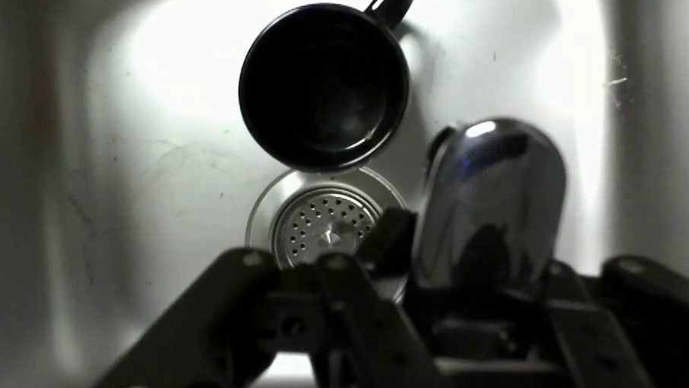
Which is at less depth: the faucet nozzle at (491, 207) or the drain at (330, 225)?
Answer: the faucet nozzle
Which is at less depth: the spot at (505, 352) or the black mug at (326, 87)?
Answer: the spot at (505, 352)
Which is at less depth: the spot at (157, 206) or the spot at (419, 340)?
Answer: the spot at (419, 340)
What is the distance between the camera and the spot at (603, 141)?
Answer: Around 0.379 m.
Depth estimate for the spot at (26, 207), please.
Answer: Roughly 0.370 m.
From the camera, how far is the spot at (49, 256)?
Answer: I'd say 0.386 m.
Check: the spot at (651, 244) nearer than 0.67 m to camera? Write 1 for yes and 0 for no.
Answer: 1
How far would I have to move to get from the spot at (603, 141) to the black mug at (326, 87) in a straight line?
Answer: roughly 0.183 m
